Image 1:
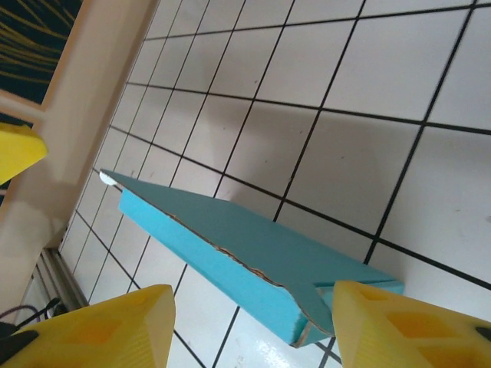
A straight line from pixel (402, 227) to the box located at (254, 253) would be thirteen centimetres long.
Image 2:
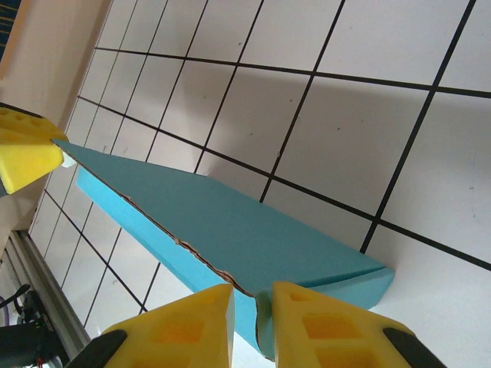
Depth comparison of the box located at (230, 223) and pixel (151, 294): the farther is pixel (151, 294).
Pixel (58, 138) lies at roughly twenty-two centimetres from the camera.
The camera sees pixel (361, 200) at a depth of twenty-three centimetres.
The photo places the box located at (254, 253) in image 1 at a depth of seventeen centimetres.
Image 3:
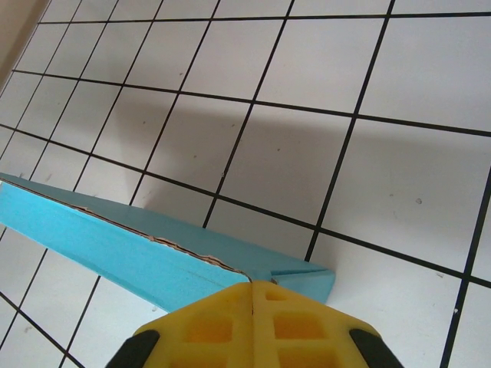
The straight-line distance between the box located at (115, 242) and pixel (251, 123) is twenty centimetres.
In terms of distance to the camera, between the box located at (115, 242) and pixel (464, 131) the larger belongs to pixel (464, 131).
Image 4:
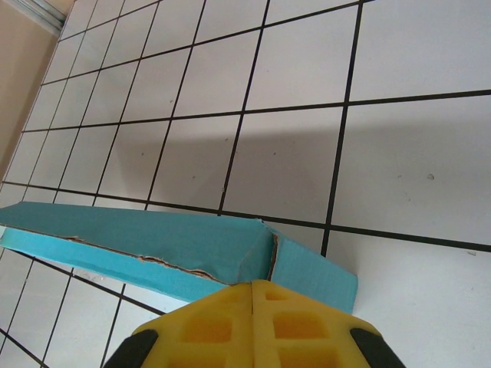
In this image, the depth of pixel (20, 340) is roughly thirty-eight centimetres.
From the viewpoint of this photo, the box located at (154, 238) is twelve centimetres away.
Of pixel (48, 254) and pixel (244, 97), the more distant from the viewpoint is pixel (244, 97).
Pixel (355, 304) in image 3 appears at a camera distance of twenty-one centimetres.
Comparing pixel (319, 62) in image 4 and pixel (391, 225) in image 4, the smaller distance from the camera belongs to pixel (391, 225) in image 4.
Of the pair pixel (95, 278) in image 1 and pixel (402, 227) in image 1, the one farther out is pixel (95, 278) in image 1.
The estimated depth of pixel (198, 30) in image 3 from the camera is thirty-seven centimetres.
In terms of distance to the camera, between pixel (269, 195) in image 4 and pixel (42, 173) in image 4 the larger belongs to pixel (42, 173) in image 4.
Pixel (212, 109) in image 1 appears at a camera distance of forty-three centimetres.
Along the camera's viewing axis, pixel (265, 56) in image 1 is thirty-eight centimetres out.
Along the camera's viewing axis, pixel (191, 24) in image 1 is fifty-three centimetres out.
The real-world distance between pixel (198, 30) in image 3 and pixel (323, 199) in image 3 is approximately twenty-six centimetres.
